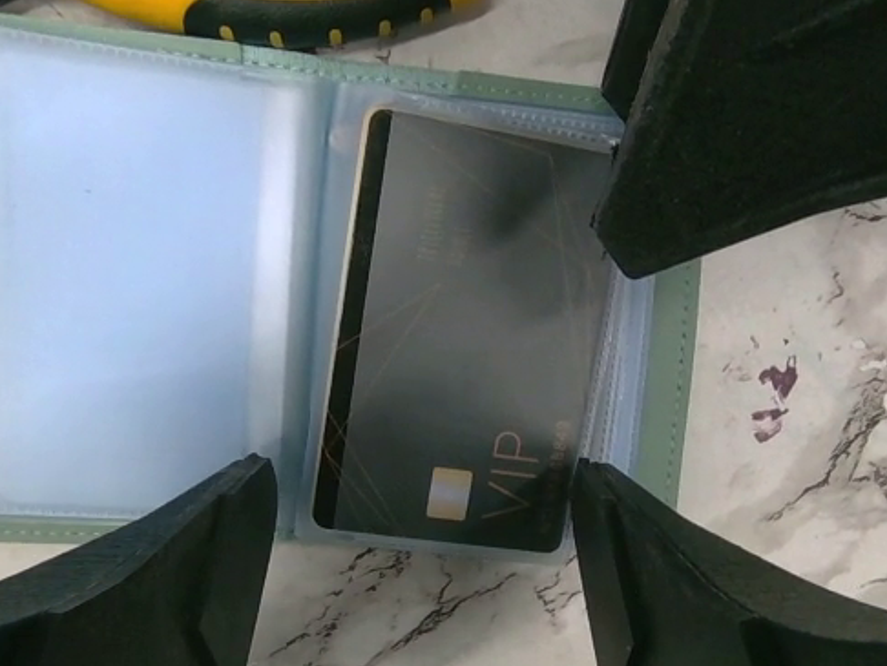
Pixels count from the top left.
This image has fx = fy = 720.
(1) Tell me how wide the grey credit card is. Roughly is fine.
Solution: About 53 millimeters, judging by the image.
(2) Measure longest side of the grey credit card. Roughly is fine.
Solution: Around 84 millimeters long.
